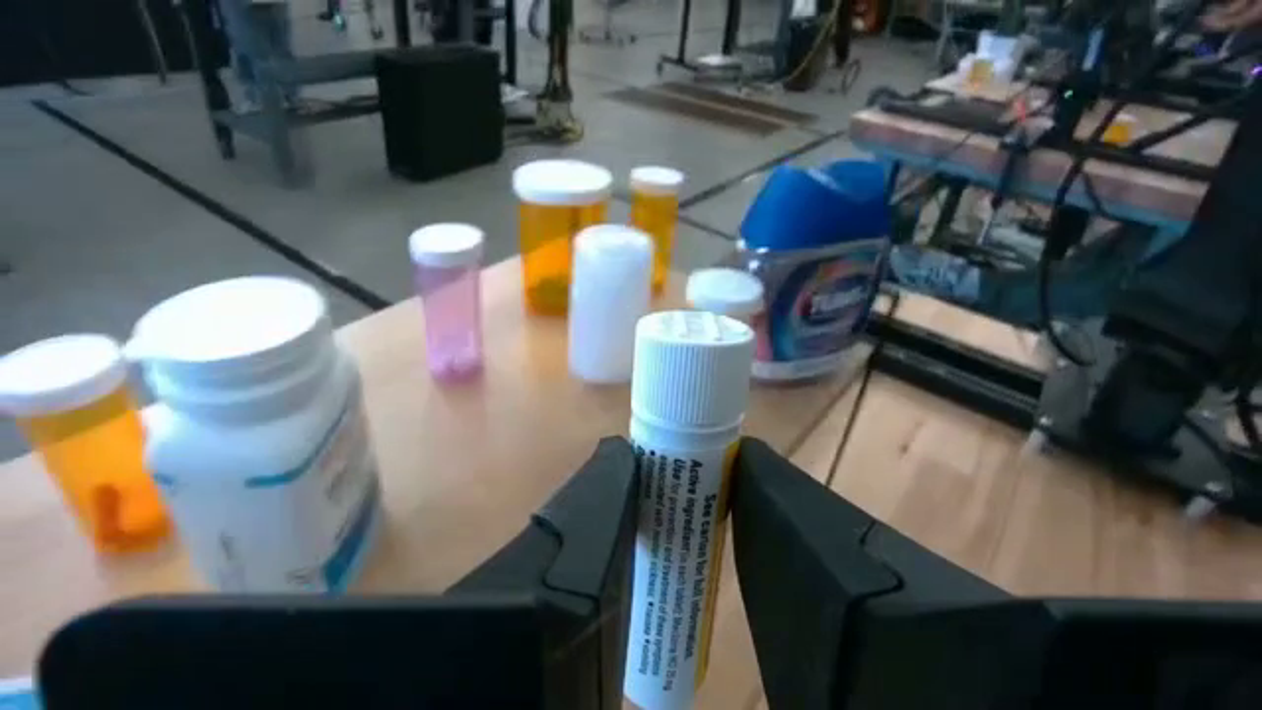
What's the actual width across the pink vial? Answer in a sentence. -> A grasp on the pink vial requires a jaw opening of about 0.9 in.
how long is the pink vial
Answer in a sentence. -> Lengthwise, the pink vial comes in at around 2.6 in.
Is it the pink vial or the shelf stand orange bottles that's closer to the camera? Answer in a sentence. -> Comparing how far the pink vial and the shelf stand orange bottles are from the camera, the nearer is the pink vial.
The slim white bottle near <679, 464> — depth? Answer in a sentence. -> The scene depth at the slim white bottle near <679, 464> is 4.0 in.
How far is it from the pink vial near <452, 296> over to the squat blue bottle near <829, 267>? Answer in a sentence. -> The 3D distance between the pink vial and the squat blue bottle near <829, 267> comes to 5.8 in.
